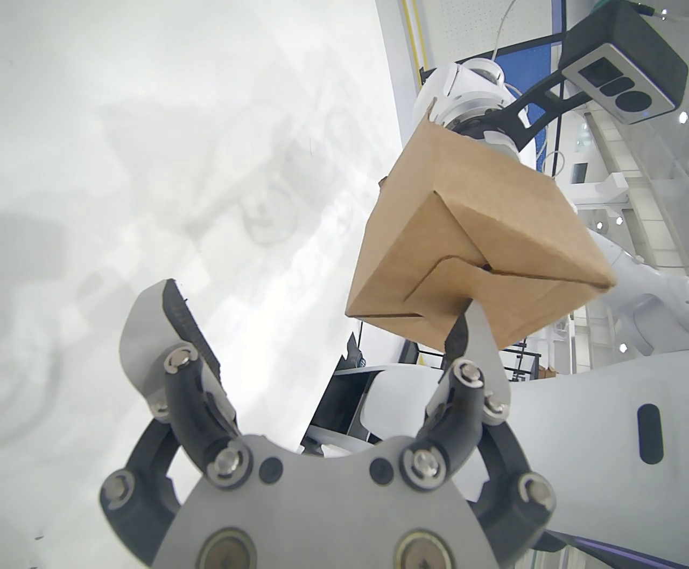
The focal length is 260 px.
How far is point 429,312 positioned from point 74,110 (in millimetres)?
239

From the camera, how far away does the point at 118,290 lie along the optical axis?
0.173m

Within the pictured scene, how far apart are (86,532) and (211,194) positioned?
0.271m

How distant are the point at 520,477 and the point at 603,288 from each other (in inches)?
3.03

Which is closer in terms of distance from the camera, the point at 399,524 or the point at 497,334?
the point at 399,524

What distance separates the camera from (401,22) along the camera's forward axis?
1970 millimetres

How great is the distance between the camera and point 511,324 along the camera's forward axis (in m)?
0.118

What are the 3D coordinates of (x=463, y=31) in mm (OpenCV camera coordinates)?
(1134, -2180, 2010)

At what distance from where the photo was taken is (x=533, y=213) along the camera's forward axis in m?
0.095

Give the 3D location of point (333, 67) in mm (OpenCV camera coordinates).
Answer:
(6, -313, 352)

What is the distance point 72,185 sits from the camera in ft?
0.479

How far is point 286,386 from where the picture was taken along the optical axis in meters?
0.338

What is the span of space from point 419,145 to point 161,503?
16.4 cm

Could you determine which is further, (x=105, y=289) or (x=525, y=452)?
(x=525, y=452)

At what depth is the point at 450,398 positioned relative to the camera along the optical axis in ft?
0.251

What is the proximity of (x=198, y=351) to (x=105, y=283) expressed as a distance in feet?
0.442

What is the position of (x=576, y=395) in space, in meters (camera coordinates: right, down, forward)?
(0.353, 0.152, 0.344)

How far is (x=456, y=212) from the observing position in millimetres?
86

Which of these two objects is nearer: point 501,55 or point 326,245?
point 326,245

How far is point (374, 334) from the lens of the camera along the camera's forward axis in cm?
197.2

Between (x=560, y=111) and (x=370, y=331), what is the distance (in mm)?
1809

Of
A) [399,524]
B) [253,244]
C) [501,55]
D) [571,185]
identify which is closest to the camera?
[399,524]

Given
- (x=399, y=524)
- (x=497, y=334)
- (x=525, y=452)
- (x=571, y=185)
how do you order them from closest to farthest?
(x=399, y=524)
(x=497, y=334)
(x=525, y=452)
(x=571, y=185)
